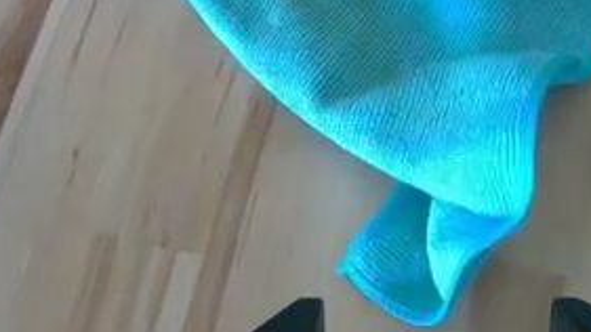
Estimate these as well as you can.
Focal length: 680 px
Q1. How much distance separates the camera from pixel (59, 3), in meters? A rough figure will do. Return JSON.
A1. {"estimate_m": 0.29}

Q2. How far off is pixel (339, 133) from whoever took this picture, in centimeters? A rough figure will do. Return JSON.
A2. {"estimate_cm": 24}

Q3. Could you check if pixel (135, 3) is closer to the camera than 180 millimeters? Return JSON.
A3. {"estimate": false}

